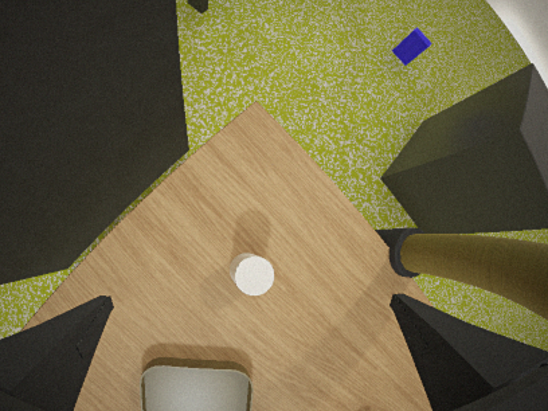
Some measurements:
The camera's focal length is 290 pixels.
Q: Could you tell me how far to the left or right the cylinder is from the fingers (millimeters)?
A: right by 1 mm
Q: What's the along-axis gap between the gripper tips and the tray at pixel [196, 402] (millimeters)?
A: 174 mm
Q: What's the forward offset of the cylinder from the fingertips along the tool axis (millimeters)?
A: 220 mm
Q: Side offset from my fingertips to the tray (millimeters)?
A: left by 85 mm
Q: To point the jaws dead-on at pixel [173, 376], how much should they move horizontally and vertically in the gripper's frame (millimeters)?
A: left by 117 mm and down by 301 mm
